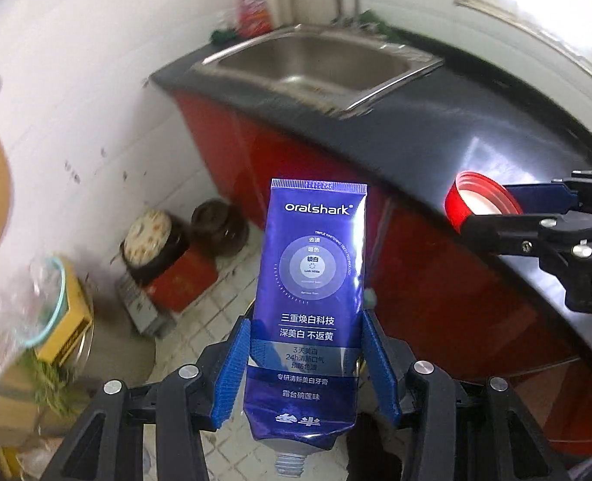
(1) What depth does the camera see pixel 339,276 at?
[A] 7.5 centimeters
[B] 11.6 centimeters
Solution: [B] 11.6 centimeters
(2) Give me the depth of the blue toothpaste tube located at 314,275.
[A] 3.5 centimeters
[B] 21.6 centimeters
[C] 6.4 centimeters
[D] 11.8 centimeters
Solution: [D] 11.8 centimeters
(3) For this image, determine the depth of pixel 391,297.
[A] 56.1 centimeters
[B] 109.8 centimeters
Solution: [A] 56.1 centimeters
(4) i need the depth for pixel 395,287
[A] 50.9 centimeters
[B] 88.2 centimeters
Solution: [A] 50.9 centimeters
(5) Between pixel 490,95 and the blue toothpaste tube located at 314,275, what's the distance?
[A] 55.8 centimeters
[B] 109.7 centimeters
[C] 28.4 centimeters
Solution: [A] 55.8 centimeters
